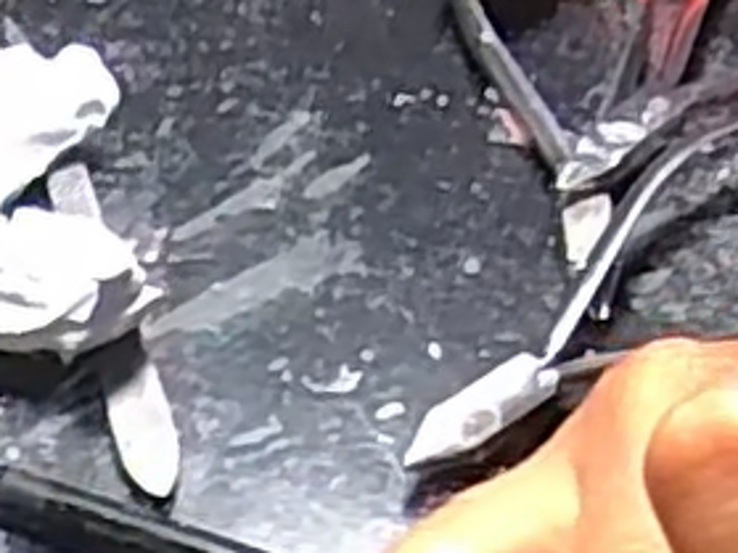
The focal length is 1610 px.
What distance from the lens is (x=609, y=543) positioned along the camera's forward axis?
17.1 centimetres

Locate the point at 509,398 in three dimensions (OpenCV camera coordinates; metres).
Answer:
(0.028, 0.024, 0.319)

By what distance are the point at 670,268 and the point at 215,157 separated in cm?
10.7

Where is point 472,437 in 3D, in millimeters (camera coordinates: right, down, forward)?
(20, 31, 314)

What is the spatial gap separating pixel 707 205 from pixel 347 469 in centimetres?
11.2

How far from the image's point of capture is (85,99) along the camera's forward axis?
353 mm

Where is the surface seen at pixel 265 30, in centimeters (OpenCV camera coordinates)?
(-2.6, -6.2, 40.3)

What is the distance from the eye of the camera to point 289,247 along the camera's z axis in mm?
357

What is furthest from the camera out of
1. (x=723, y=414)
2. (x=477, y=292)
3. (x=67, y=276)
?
(x=477, y=292)

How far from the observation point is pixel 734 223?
0.37 metres

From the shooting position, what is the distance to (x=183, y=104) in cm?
38.3

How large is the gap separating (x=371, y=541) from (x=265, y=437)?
31 millimetres

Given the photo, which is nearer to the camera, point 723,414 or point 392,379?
point 723,414

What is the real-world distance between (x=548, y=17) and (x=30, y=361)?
16.4 cm

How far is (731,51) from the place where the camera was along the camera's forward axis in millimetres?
406

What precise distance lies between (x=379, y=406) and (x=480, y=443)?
2.7cm

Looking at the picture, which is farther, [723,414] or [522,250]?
[522,250]

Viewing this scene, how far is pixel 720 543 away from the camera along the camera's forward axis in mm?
143

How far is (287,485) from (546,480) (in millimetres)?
138

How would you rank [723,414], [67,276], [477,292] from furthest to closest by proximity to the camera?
[477,292] → [67,276] → [723,414]

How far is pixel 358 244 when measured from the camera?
1.175 ft

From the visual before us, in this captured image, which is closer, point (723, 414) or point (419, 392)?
point (723, 414)

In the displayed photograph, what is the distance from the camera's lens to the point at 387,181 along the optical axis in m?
0.37
